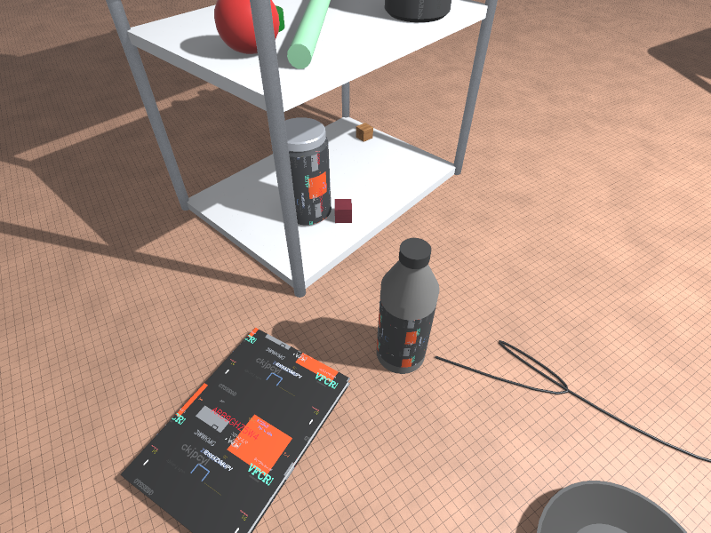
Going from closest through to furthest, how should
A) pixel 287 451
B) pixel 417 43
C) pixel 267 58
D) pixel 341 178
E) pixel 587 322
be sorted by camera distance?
pixel 267 58 < pixel 287 451 < pixel 417 43 < pixel 587 322 < pixel 341 178

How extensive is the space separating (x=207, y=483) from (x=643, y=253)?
0.675 metres

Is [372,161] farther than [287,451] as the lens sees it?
Yes

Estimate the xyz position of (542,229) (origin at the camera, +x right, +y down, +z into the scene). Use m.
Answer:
(0.303, -0.060, 0.700)

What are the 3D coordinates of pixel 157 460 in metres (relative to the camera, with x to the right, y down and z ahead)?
(-0.199, 0.195, 0.435)

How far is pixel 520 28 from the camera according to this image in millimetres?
1355

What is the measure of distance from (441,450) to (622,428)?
0.203 meters

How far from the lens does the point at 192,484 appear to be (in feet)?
1.378

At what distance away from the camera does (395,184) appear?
2.487ft

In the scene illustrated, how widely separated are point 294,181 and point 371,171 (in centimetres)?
20.9

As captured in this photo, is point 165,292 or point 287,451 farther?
point 165,292

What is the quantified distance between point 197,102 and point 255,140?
0.764ft

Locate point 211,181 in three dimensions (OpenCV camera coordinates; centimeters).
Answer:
(-26.3, -15.5, 78.8)

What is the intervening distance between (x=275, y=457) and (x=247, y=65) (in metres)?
0.409

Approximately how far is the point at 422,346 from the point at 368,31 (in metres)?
0.387

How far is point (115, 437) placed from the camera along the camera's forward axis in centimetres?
46.5

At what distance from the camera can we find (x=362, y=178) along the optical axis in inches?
30.34

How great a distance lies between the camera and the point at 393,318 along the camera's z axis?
44.8cm

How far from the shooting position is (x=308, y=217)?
0.663 m

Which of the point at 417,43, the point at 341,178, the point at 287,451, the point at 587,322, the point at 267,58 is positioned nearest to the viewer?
the point at 267,58

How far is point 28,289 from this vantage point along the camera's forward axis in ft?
1.997

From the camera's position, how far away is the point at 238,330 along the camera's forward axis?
0.561 meters
